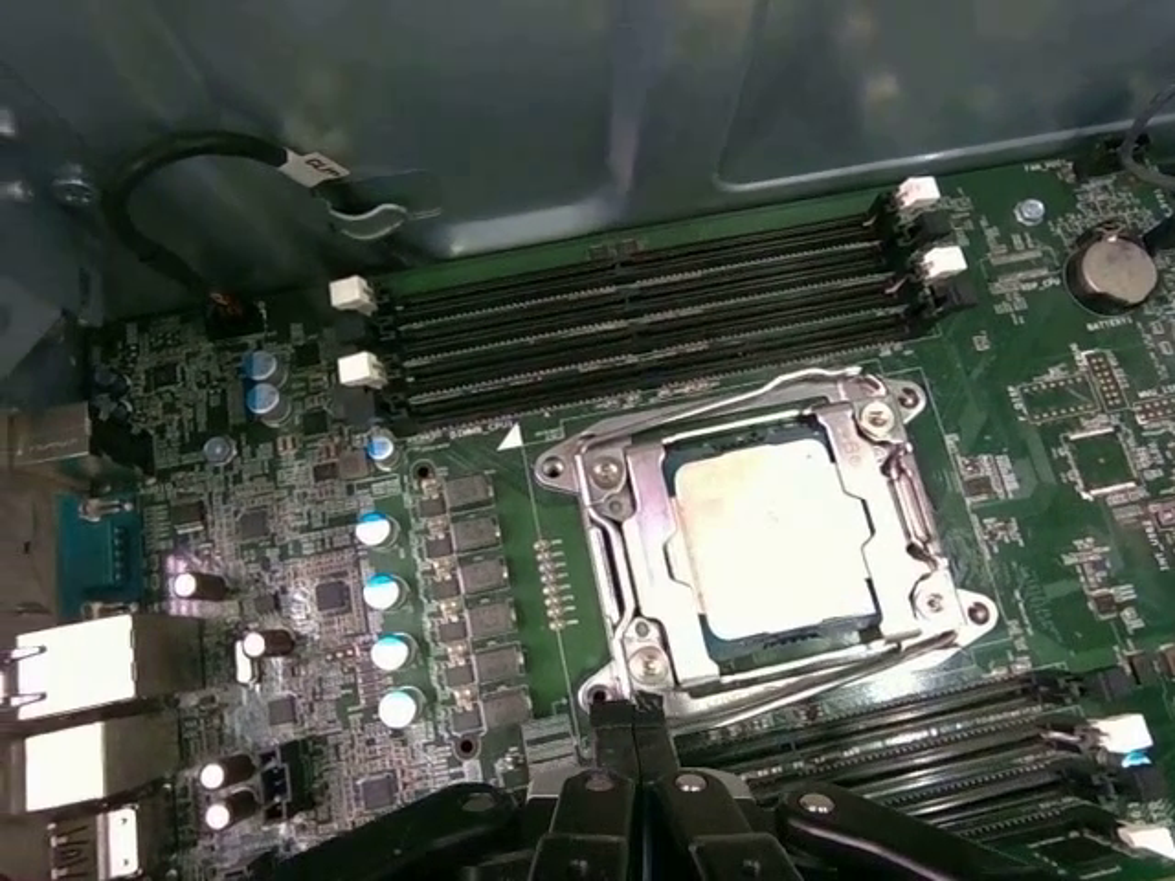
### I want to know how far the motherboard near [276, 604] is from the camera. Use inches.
6.8

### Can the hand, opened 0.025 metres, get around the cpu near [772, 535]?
no

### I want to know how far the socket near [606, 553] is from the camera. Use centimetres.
17.5

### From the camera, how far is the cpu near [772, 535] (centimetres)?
17.2

